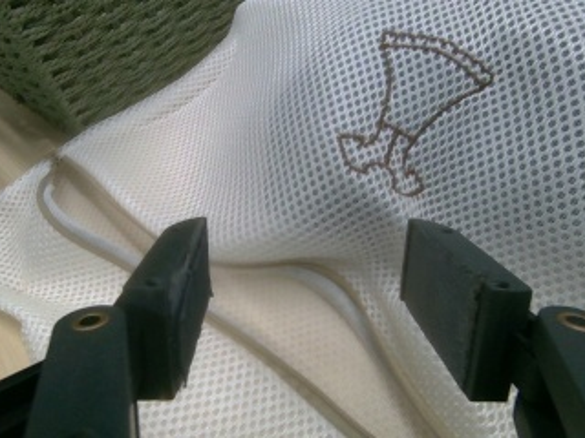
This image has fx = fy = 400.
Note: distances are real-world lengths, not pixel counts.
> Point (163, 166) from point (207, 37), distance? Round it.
0.13 m.
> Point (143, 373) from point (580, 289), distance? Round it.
0.17 m.
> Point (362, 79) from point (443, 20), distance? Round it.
0.04 m.
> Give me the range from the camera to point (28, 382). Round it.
0.06 m.
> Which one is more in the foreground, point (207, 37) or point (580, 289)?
Point (580, 289).
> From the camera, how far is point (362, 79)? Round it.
0.19 m.
